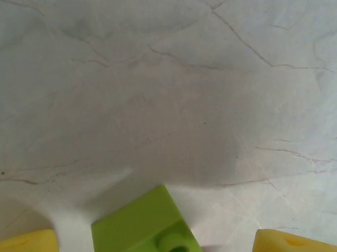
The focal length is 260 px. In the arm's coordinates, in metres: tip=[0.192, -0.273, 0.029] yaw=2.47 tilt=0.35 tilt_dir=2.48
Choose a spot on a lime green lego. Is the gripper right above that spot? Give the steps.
Lime green lego: at (144, 241)
Going straight down, the gripper lands at: (155, 243)
Gap right in the picture ≈ -0.006 m
Gap up in the picture ≈ 0.009 m
Picture right, in the arm's axes = (cos(yaw), sin(yaw)) = (cos(2.47), sin(2.47)) = (-0.783, 0.622)
Picture up, in the arm's axes = (-sin(yaw), cos(yaw)) = (-0.622, -0.783)
Move = gap right · picture right + gap up · picture up = -0.006 · (-0.783, 0.622) + 0.009 · (-0.622, -0.783) = (-0.001, -0.011) m
Target = tip + move = (0.192, -0.273) + (-0.001, -0.011) = (0.191, -0.284) m
Distance to move = √((-0.001)² + (-0.011)²) = 0.011 m
Lined up (within 0.02 m)? 0.011 < 0.02, so yes
